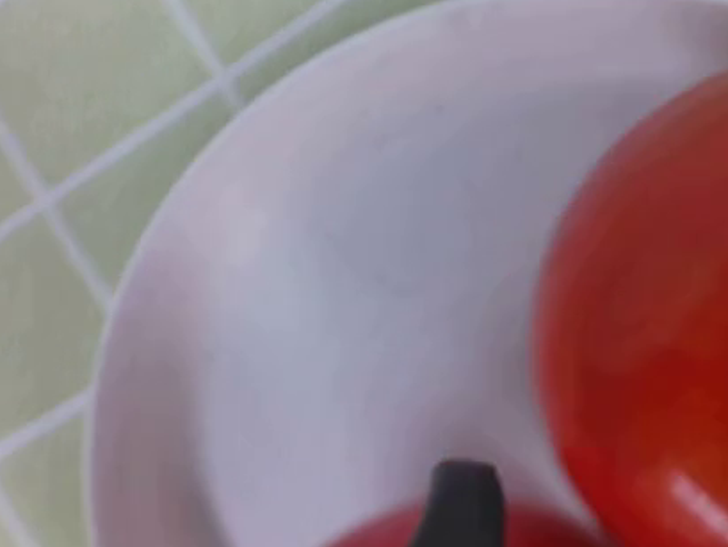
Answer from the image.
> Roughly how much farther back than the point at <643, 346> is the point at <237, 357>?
0.10m
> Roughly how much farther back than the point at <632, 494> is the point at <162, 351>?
0.09m
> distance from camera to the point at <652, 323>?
0.13m
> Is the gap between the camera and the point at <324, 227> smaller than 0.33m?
yes
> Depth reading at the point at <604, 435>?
0.13m
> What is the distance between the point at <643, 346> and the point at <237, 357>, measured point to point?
0.11m
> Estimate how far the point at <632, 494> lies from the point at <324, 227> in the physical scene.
0.10m
